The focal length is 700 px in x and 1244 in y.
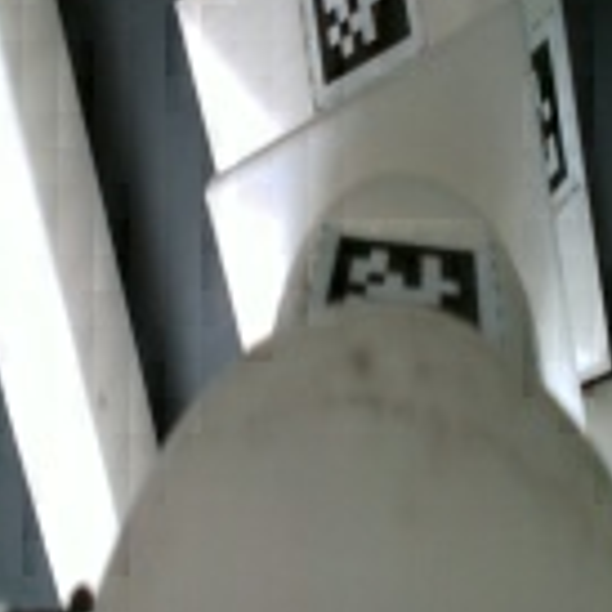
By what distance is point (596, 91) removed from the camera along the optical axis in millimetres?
174

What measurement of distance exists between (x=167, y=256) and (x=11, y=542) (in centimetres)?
7.6

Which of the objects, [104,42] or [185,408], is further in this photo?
[185,408]

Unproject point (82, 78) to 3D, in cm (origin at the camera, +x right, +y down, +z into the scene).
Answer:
(-5.8, -3.3, 18.5)

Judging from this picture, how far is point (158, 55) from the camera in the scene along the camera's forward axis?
7.15 inches

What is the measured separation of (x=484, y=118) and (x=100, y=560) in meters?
0.12

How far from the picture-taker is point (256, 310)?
0.429ft

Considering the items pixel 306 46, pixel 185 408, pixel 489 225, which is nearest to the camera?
pixel 489 225

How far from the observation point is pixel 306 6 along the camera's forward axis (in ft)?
0.57

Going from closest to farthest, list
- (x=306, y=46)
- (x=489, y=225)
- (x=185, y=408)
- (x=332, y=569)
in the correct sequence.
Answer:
1. (x=332, y=569)
2. (x=489, y=225)
3. (x=306, y=46)
4. (x=185, y=408)

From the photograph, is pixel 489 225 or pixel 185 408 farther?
pixel 185 408

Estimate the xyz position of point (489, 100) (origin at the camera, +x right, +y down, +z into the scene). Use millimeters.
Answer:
(31, -20, 118)

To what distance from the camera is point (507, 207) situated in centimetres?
12.1

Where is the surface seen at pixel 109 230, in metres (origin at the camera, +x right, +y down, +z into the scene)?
(-0.054, -0.012, 0.193)

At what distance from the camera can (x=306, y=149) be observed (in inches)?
4.92

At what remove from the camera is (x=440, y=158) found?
0.397 ft

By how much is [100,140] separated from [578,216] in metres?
0.12

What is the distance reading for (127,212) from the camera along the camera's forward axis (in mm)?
192

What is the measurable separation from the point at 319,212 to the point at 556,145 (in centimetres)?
7.6

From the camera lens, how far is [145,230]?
0.19 m

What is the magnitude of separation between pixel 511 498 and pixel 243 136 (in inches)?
5.01

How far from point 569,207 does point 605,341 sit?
2.3 cm

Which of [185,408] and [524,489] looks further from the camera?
[185,408]
